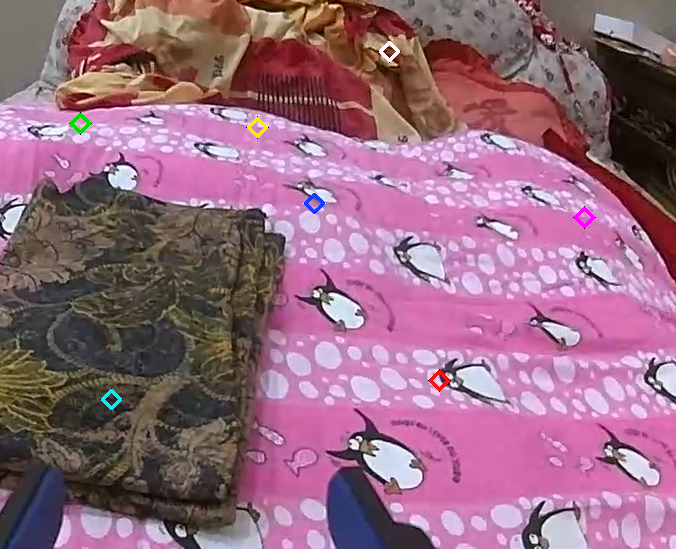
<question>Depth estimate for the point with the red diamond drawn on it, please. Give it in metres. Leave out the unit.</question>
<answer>0.353</answer>
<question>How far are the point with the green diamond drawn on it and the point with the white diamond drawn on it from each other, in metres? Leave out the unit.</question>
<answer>0.639</answer>
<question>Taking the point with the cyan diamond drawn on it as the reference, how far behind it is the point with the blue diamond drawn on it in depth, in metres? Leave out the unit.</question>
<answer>0.221</answer>
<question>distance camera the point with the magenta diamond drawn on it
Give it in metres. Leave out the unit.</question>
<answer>0.559</answer>
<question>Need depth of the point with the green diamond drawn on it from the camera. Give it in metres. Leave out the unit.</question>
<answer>0.527</answer>
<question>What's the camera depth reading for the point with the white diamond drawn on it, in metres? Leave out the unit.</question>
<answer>0.953</answer>
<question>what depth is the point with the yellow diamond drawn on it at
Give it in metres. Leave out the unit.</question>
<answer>0.633</answer>
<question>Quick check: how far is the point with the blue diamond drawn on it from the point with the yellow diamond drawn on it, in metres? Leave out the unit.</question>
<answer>0.218</answer>
